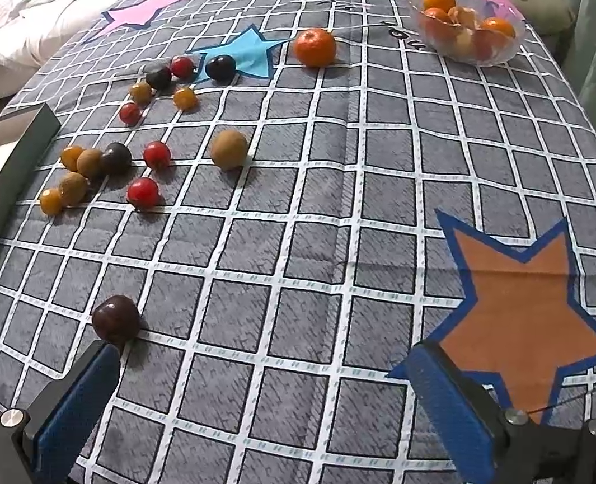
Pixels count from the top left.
- So how far away from us is the orange located at (x=315, y=47) in this picture?
A) 26.6 cm B) 40.4 cm C) 17.5 cm
- A
- Which one is closer up, the dark plum located at (x=116, y=318) or the spot at pixel (x=41, y=243)?
A) the spot at pixel (x=41, y=243) B) the dark plum located at (x=116, y=318)
- B
- How far away does the spot at pixel (x=430, y=236) sit from the point where this was shot?
A) 13.6 cm B) 19.2 cm
- B
- Is the spot at pixel (x=175, y=405) nearer than 20 cm to the camera or not?
A) No B) Yes
- B
- So how far away from us is the spot at pixel (x=144, y=137) in this picture?
A) 26.2 cm B) 50.9 cm
- A
- How far away from the viewer does the spot at pixel (x=417, y=51) sit?
A) 10.9 cm B) 48.1 cm C) 17.9 cm D) 29.3 cm
- D
